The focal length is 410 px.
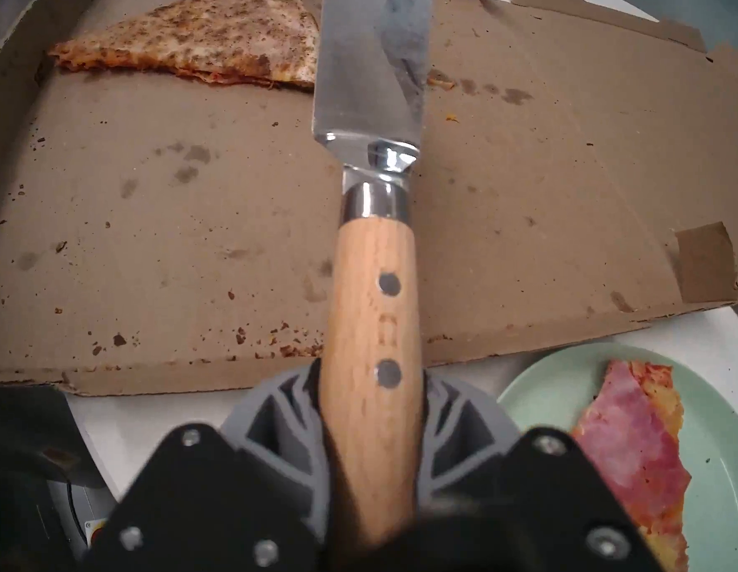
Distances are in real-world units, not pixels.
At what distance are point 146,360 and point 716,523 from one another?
0.936ft

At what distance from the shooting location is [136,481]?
68 mm

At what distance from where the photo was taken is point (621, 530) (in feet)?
0.185

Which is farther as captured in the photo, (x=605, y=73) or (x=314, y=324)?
(x=605, y=73)

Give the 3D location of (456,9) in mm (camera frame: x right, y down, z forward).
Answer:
(96, -298, 396)

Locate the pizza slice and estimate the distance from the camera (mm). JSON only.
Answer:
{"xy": [630, 456], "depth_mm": 170}

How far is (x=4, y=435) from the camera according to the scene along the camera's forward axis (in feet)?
1.184

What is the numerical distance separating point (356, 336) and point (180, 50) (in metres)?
0.263

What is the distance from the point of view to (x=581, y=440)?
6.75 inches

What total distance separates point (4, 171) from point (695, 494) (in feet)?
1.341

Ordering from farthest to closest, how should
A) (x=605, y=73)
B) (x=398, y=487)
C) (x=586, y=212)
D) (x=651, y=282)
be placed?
1. (x=605, y=73)
2. (x=586, y=212)
3. (x=651, y=282)
4. (x=398, y=487)

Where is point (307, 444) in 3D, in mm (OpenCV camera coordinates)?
(-13, 33, 84)

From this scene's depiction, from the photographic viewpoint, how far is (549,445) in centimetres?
7.7

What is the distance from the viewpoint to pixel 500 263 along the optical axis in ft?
0.747

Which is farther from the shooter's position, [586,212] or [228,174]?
[586,212]

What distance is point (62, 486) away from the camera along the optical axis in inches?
25.50

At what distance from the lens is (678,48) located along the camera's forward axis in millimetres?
503

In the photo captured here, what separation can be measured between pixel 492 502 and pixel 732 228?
0.372 m
